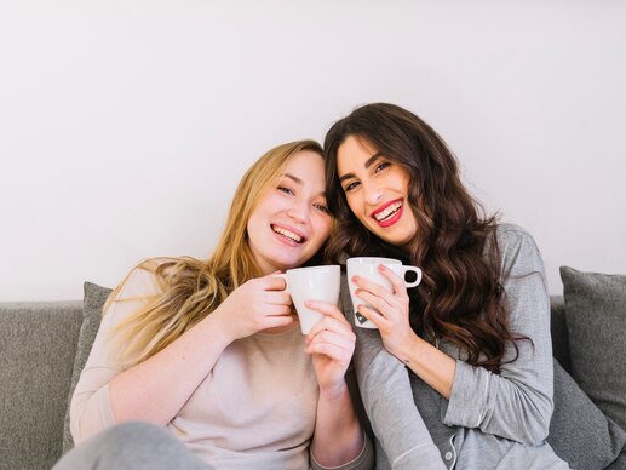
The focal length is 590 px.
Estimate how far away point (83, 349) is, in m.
1.38
